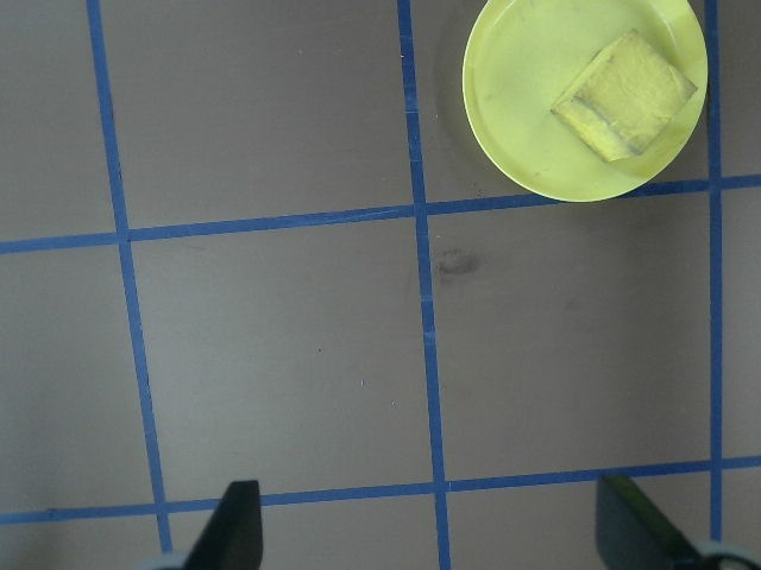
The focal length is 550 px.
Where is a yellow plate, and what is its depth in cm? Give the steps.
Pixel: (529, 46)
Opposite edges: (465, 100), (703, 100)
Span in the image = 703 - 465 = 238 px
Real span: about 17.7 cm
Distance from the camera = focal length * real span / span in the image = 550 * 17.7 / 238 = 40.9 cm
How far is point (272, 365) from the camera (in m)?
0.46
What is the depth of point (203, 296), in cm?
45.1
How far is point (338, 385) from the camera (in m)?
0.46
